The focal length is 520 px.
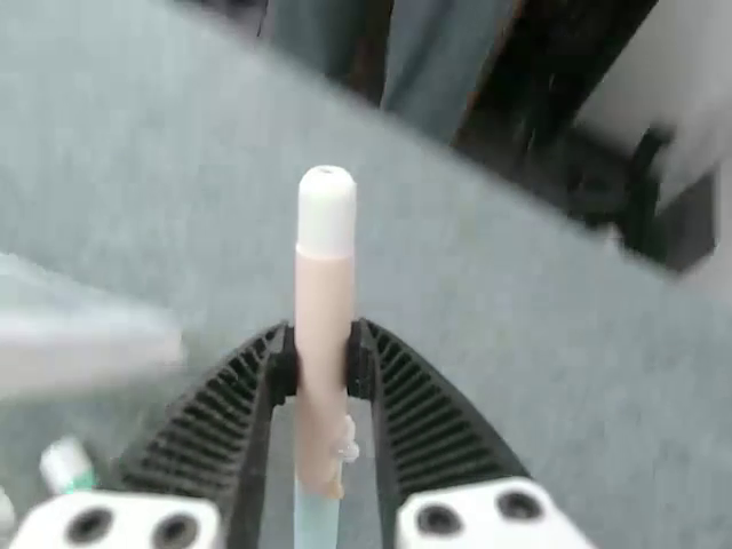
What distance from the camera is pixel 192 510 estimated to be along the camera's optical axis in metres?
0.07

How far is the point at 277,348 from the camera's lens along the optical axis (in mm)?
124

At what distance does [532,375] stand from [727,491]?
15.5cm

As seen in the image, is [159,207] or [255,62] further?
[255,62]

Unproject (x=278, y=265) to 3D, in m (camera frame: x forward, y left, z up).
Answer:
(0.399, 0.063, 0.002)

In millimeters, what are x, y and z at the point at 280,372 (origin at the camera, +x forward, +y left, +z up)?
(124, 19, -25)

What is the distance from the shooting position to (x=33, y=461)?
292mm

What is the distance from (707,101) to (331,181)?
1.55m

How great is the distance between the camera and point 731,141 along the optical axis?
1.24m

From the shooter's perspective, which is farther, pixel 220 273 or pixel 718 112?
pixel 718 112

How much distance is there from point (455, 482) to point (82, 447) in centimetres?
28.6

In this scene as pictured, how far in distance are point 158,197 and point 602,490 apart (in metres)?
0.39

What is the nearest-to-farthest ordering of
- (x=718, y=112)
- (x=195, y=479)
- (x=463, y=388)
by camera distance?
(x=195, y=479)
(x=463, y=388)
(x=718, y=112)

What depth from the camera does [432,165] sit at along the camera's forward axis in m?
0.50

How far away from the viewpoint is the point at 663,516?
34.6cm

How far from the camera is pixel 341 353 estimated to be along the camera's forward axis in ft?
0.43

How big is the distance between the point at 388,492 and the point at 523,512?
0.02m

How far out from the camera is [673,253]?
1.26 m

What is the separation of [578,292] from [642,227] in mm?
1125

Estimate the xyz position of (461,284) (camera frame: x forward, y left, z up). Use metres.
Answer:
(0.424, -0.083, -0.012)

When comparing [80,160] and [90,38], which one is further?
[90,38]

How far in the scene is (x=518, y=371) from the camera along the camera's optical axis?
0.39m

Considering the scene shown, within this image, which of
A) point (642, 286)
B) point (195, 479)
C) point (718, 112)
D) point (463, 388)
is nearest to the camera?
point (195, 479)
